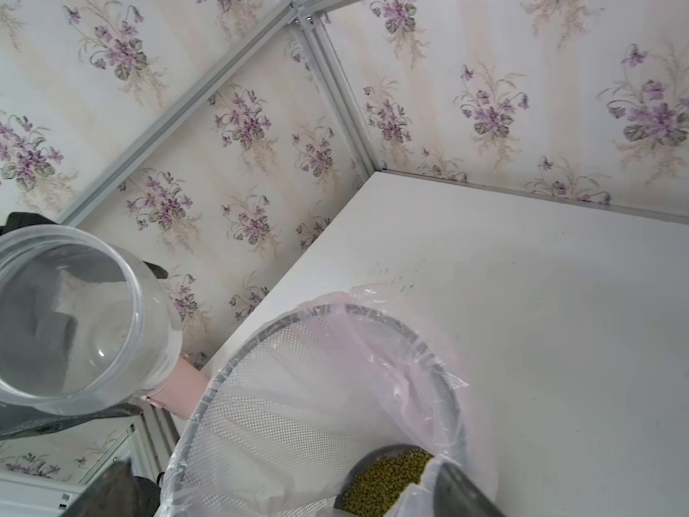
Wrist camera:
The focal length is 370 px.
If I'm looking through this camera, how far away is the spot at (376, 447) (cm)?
49.7 cm.

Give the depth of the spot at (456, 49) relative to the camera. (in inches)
Looks like 25.1 in.

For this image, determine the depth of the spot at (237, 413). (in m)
0.339 m, roughly.

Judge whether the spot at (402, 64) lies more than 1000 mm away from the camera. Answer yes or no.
no

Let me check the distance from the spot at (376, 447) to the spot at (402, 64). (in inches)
Straight line: 23.8 in.

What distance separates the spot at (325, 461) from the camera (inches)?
About 17.3 in.

